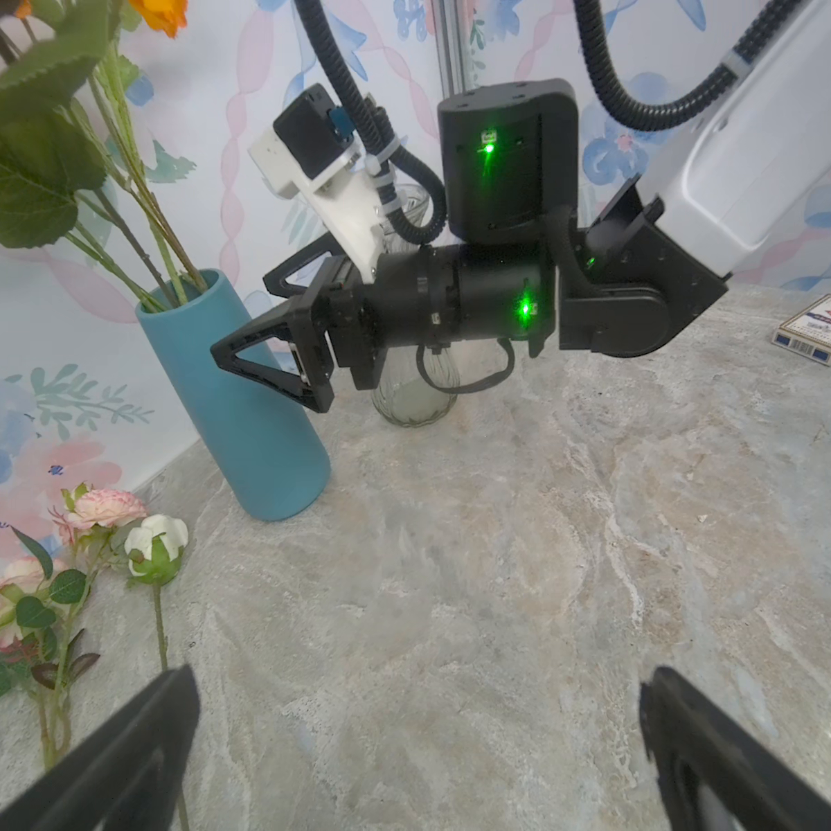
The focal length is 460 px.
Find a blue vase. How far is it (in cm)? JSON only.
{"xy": [255, 428], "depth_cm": 40.2}
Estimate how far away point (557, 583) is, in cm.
36.5
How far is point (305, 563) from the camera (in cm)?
42.6
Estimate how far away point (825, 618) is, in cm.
31.1
